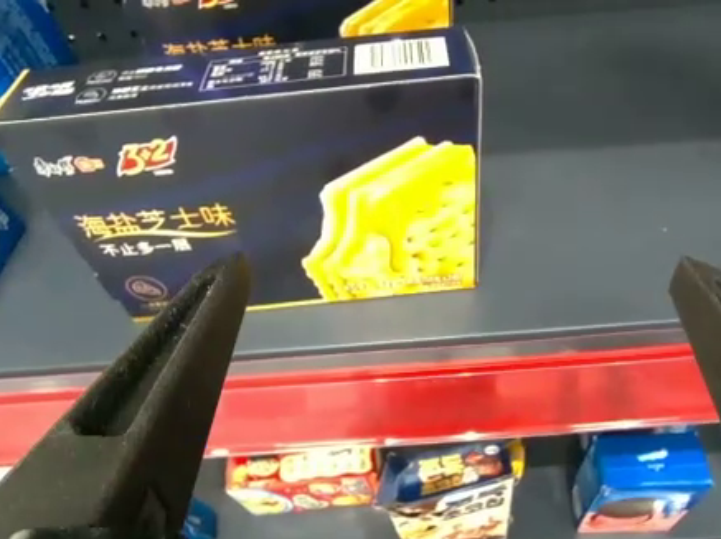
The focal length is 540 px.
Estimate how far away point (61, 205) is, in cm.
19.1
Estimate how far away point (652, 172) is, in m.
0.28
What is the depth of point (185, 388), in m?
0.09
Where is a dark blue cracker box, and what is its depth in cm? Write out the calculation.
Position in the image: (256, 182)
Opposite edges: (37, 198), (477, 157)
Size in pixels = √((477 - 37)² + (198 - 157)²) = 442 px
True size ≈ 15.5 cm
Depth = focal length · true size / size in pixels = 540 · 15.5 / 442 = 18.9 cm
